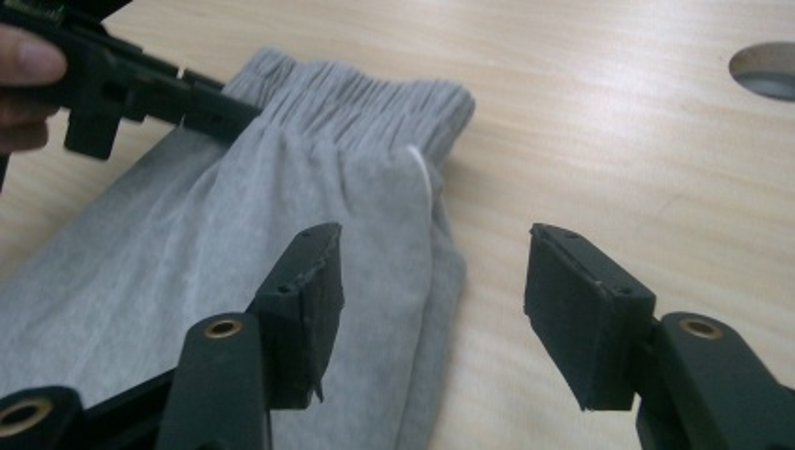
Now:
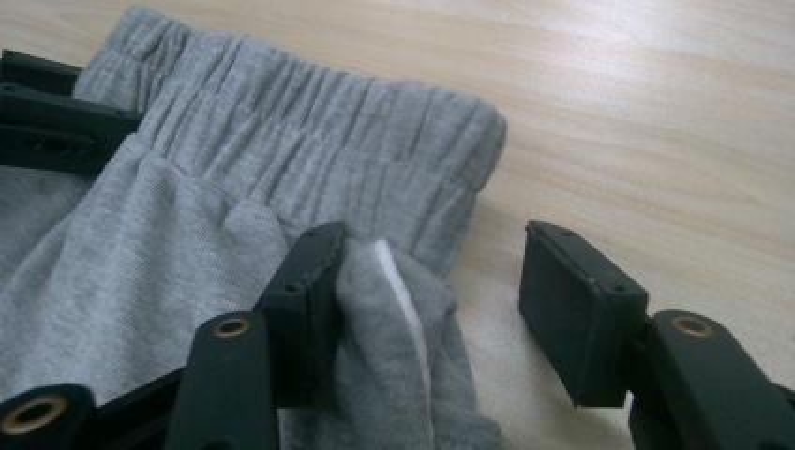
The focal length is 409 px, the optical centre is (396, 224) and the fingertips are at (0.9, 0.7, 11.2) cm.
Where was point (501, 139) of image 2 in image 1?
[472, 107]
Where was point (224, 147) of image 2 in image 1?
[316, 119]
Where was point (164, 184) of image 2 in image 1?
[280, 139]
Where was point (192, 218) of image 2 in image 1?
[296, 153]
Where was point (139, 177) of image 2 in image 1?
[265, 136]
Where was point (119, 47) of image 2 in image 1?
[253, 69]
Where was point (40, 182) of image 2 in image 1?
[193, 147]
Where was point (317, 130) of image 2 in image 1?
[370, 107]
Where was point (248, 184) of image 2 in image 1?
[326, 137]
